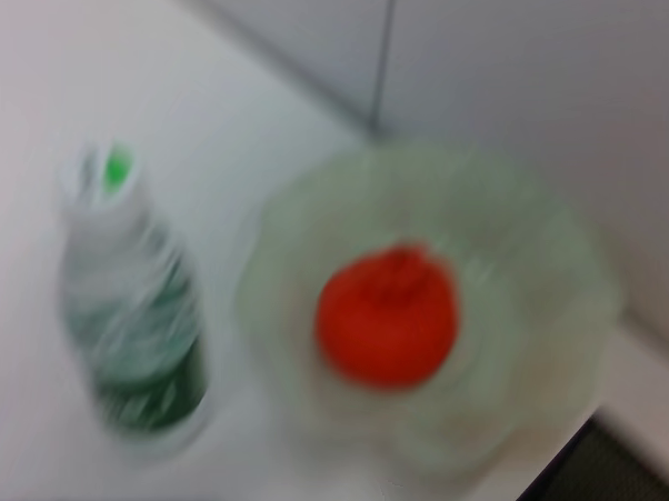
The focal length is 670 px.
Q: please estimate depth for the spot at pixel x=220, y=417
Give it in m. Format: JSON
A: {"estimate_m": 0.387}
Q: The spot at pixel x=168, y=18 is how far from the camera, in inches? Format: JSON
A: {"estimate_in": 23.9}
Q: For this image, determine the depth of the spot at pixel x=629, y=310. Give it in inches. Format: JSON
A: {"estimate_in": 17.4}
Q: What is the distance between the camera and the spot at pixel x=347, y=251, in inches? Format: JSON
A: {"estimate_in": 17.4}
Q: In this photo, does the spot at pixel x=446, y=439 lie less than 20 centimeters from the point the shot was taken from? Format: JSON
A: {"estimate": false}
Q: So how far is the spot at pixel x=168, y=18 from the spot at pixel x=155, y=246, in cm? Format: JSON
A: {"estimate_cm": 39.7}
